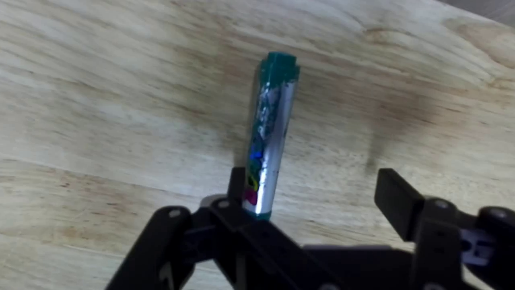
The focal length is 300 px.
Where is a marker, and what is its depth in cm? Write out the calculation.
Position in the image: (278, 71)
Opposite edges: (251, 131), (285, 138)
Size in pixels = sqrt((285 - 251)^2 + (138 - 131)^2) = 35 px
Real size: about 1.8 cm
Distance from the camera = focal length * real size / size in pixels = 300 * 1.8 / 35 = 15.4 cm
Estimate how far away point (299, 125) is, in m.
0.168
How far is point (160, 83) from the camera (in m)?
0.155
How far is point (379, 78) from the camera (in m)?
0.162
